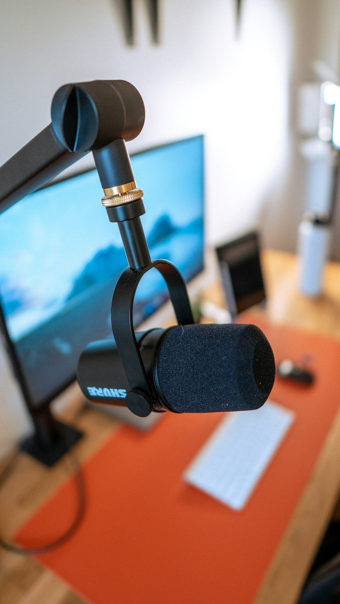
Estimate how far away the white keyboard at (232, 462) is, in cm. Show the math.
Opposite edges: (270, 401), (214, 498)
Actual span across the view ≈ 23.5 cm
Span in pixels = √((270 − 214)² + (498 − 401)²) = 112 px
Focal length ≈ 410 px
Distance from the camera = focal length × actual span ÷ span in pixels = 410 × 23.5 ÷ 112 = 86.0 cm
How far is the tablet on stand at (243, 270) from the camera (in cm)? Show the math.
Opposite edges: (236, 238), (249, 307)
Actual span across the view ≈ 21.0 cm
Span in pixels = √((249 − 236)² + (307 − 238)²) = 70 px
Distance from the camera = focal length × actual span ÷ span in pixels = 410 × 21.0 ÷ 70 = 123.0 cm
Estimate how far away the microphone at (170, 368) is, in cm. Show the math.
Opposite edges: (76, 373), (275, 367)
Actual span across the view ≈ 14.0 cm
Span in pixels = √((275 − 76)² + (373 − 367)²) = 199 px
Distance from the camera = focal length × actual span ÷ span in pixels = 410 × 14.0 ÷ 199 = 28.8 cm
